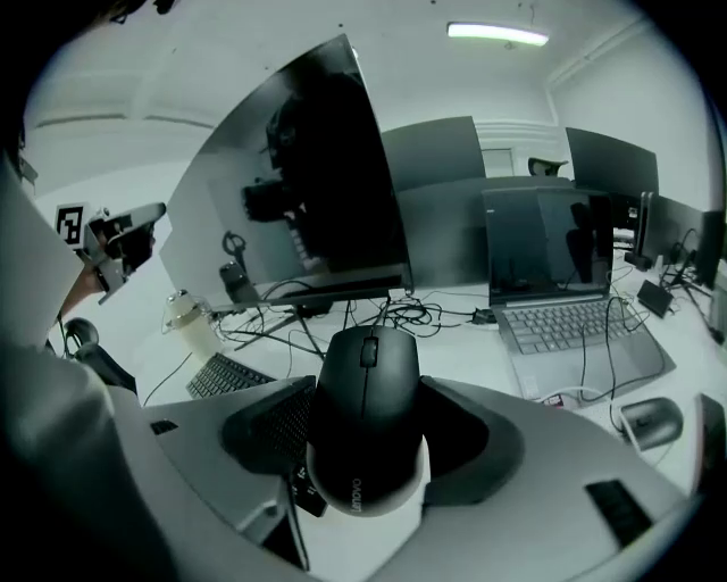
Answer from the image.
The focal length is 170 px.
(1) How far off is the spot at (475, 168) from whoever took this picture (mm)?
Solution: about 379 millimeters
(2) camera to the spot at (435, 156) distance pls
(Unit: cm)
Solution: about 40.1 centimeters
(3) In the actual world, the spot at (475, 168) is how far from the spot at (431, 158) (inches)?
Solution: about 5.2 inches
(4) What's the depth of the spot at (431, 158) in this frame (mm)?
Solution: about 407 millimeters
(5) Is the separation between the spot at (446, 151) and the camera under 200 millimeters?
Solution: no
